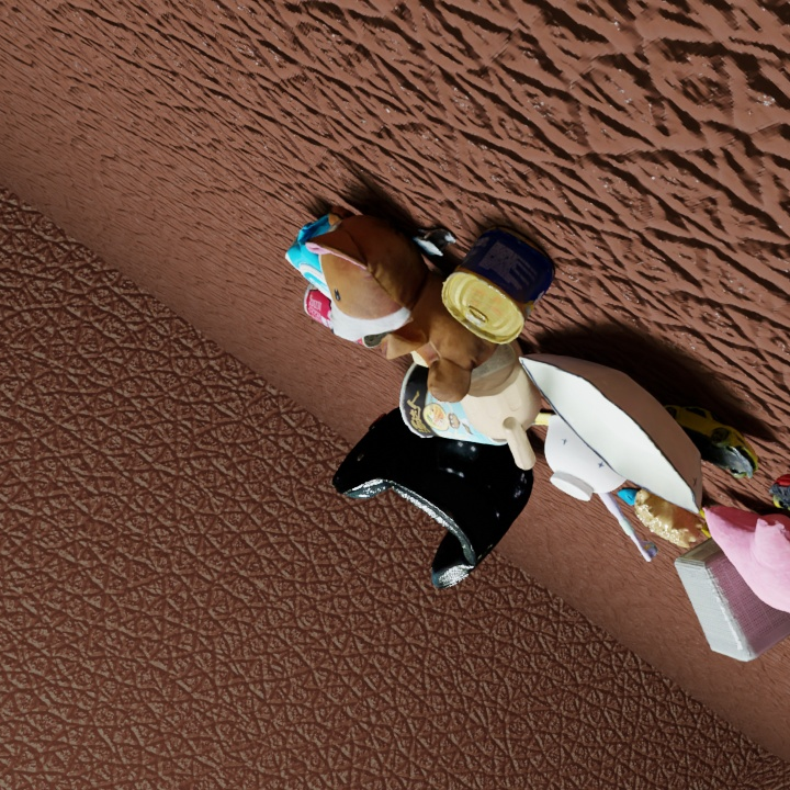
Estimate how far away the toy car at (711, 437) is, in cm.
84.0
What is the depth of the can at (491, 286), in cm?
82.3
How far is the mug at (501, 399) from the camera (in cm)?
103.6
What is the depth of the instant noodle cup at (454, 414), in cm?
117.5
